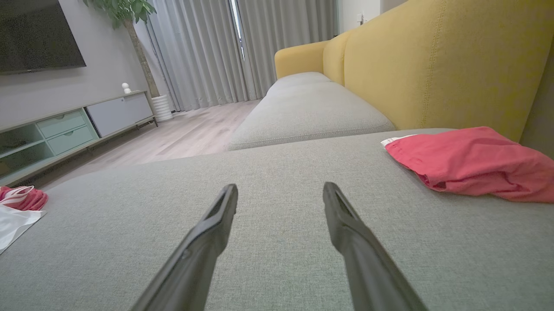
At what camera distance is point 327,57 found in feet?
7.107

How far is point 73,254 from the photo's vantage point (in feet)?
0.875

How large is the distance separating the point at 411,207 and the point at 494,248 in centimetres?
7.8

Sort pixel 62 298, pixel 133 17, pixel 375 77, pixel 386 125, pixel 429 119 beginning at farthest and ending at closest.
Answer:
pixel 133 17
pixel 375 77
pixel 386 125
pixel 429 119
pixel 62 298

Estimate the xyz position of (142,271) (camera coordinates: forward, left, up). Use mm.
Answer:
(228, 147, -108)

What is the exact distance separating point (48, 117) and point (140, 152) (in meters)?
0.722

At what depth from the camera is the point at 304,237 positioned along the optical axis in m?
0.232

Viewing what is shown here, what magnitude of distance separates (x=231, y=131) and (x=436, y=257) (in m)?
2.049

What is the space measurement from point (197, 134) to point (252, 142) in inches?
68.90

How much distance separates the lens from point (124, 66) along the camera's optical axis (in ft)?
9.435

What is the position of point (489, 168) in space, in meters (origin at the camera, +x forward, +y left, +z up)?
(0.227, -0.234, 0.005)

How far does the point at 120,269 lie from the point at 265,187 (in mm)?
200

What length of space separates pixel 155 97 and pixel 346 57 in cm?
283.3

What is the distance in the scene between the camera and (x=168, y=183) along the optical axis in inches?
15.40

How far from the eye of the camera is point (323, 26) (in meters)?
3.158

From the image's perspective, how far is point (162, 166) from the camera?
489 mm

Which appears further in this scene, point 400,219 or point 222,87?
point 222,87

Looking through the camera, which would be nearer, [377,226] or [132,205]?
[377,226]

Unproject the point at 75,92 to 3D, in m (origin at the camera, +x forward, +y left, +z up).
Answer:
(2.194, 2.166, 0.859)

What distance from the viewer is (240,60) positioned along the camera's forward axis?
136.47 inches

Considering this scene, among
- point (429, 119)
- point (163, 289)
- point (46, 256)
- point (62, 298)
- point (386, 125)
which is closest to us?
point (163, 289)

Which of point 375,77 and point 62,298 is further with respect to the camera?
point 375,77

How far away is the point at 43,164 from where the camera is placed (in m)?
1.580
